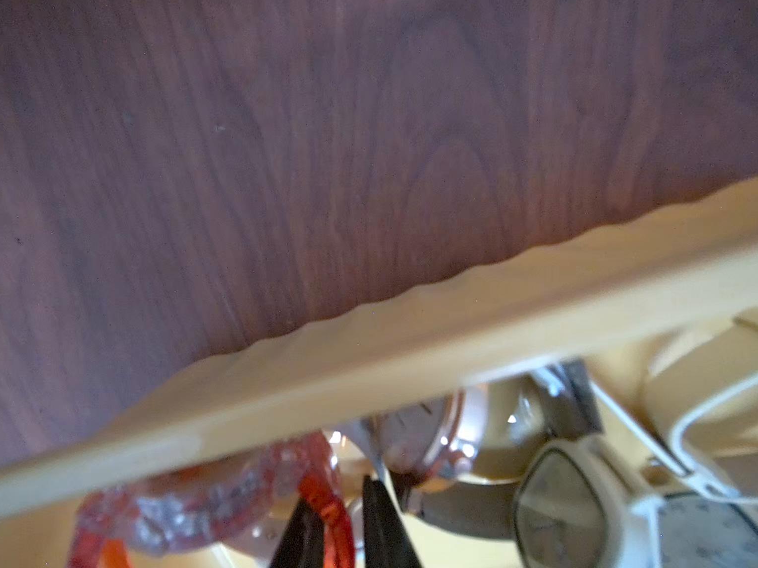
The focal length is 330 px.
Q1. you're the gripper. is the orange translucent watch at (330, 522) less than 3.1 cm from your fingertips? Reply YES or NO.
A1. YES

